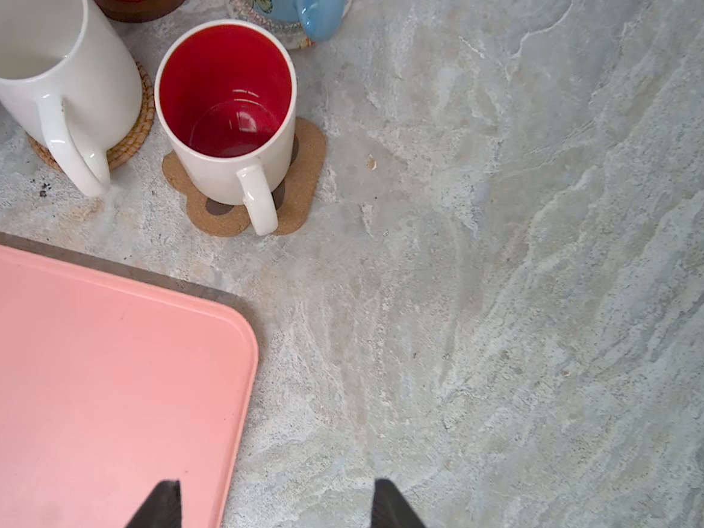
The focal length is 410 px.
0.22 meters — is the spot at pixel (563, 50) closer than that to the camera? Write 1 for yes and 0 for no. 0
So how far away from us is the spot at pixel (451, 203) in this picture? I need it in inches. Approximately 13.3 inches.
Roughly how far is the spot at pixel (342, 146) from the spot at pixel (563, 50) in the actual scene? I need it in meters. Roughly 0.198 meters in a straight line.
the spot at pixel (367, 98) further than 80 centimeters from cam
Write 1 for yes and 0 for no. 0
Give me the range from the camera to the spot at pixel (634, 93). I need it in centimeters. 38.3 centimeters or so.
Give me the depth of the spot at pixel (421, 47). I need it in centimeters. I'd estimate 35.9 centimeters.
